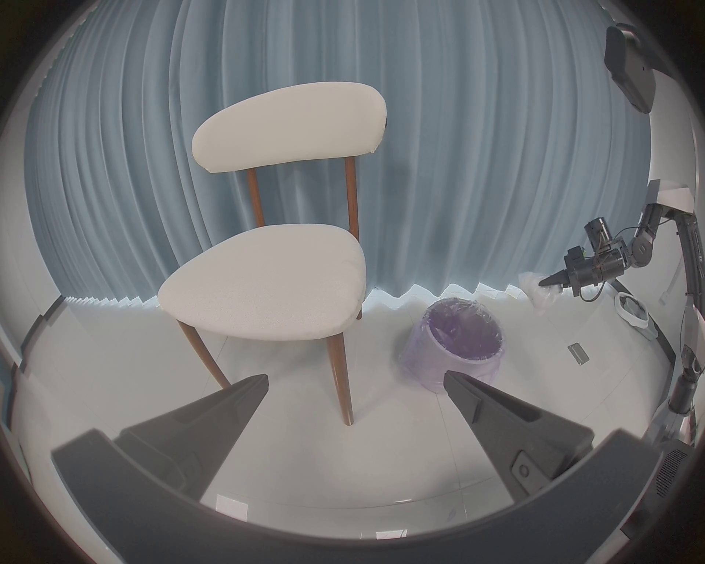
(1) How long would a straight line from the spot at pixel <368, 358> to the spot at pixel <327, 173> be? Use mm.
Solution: 649 mm
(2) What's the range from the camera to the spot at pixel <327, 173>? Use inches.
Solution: 22.7 in
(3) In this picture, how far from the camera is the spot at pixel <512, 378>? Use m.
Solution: 0.517 m
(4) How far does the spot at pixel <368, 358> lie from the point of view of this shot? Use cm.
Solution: 64.0 cm
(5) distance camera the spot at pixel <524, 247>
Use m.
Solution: 0.703 m
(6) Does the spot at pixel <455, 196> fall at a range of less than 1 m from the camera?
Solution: yes
